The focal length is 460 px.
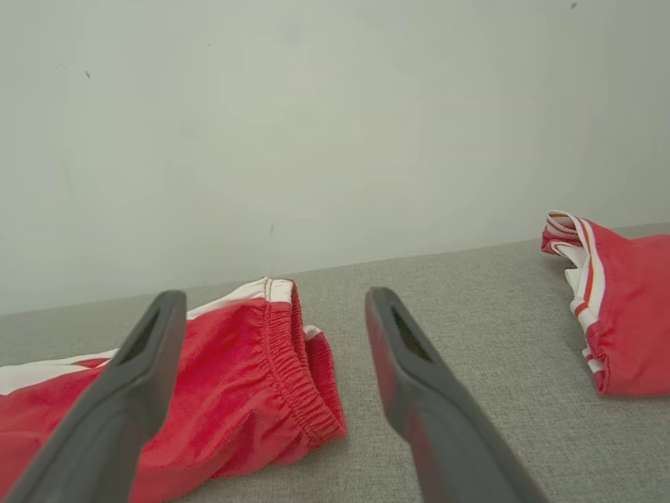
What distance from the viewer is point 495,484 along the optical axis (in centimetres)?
6.1

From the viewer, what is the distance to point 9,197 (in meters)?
0.619

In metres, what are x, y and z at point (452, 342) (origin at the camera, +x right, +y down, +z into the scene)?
(0.080, 0.062, 0.309)

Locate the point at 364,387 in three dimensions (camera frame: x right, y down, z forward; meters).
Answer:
(0.019, 0.085, 0.279)

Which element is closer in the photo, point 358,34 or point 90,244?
point 358,34

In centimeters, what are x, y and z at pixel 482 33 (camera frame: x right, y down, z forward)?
(16.3, -24.1, 53.3)

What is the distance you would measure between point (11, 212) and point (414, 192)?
1.913 feet

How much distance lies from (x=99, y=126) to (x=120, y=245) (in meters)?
0.168

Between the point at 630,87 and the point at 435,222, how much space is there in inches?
10.21

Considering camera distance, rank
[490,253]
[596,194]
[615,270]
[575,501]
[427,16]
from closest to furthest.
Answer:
[575,501] < [615,270] < [490,253] < [427,16] < [596,194]

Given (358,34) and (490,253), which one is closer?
(490,253)

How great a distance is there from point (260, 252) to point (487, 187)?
1.021 ft

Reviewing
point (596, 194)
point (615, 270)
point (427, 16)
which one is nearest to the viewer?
point (615, 270)

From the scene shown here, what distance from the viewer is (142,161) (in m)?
0.594

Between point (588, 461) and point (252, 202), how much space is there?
19.21 inches

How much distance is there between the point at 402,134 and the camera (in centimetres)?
57.4

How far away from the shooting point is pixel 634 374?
9.42 inches

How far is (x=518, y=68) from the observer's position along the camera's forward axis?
54.5cm

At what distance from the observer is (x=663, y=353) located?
247mm

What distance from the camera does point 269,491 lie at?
218 millimetres

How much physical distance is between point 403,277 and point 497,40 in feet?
1.013

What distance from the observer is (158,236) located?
0.631m

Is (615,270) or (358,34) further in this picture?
(358,34)
